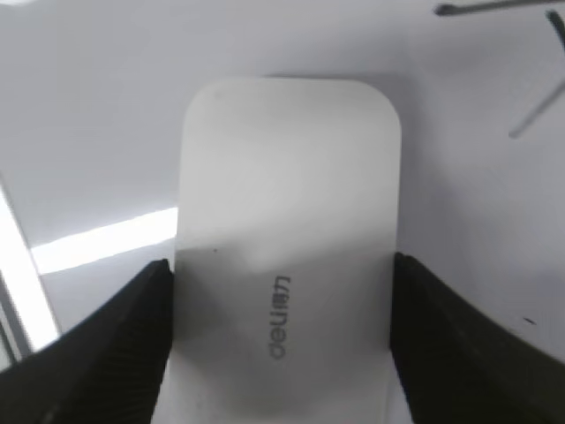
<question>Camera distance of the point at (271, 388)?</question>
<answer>It's 11.0 cm away.</answer>
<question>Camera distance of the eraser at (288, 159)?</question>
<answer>It's 11.1 cm away.</answer>
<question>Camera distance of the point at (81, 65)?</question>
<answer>It's 15.6 cm away.</answer>
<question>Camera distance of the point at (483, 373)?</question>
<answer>It's 7.0 cm away.</answer>
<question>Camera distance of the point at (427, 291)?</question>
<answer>It's 9.7 cm away.</answer>
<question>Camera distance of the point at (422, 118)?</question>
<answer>It's 14.9 cm away.</answer>
